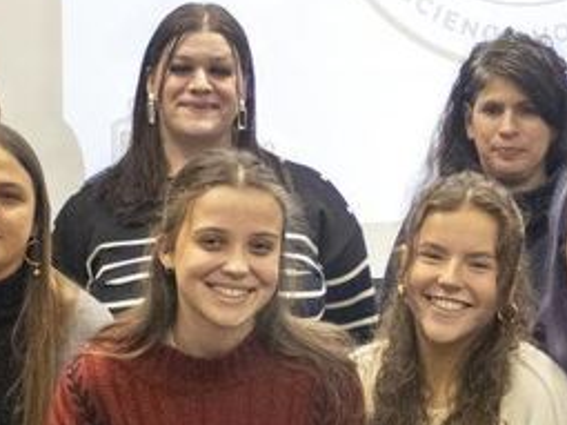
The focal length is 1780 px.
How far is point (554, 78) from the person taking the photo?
301 cm

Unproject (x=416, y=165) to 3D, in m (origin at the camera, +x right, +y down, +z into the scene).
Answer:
(0.31, -0.11, 4.10)

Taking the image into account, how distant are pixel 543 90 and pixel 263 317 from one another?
797 millimetres

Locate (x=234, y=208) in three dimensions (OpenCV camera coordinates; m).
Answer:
(-0.07, -0.01, 2.38)

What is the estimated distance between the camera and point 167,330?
240cm

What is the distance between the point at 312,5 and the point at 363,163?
38 cm

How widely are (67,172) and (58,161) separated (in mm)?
31

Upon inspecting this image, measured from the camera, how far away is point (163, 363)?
7.78 ft

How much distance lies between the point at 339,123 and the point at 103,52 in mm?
573

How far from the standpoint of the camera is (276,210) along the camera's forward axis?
2424 mm

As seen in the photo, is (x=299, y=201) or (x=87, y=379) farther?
(x=299, y=201)

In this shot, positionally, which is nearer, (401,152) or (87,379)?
(87,379)

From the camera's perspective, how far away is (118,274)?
2.88 metres

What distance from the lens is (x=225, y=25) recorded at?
118 inches

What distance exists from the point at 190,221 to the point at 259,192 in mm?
101

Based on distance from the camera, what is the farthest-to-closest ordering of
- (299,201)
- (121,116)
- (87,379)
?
(121,116) → (299,201) → (87,379)

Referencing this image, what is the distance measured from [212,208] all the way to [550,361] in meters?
0.51

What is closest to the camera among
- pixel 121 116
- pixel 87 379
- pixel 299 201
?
pixel 87 379

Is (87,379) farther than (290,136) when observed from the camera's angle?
No

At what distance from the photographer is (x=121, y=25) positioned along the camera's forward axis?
3.83 meters

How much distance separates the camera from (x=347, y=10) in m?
4.04

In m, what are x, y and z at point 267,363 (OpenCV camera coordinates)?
(-0.02, 0.20, 2.39)

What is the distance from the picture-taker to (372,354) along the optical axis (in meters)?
2.50
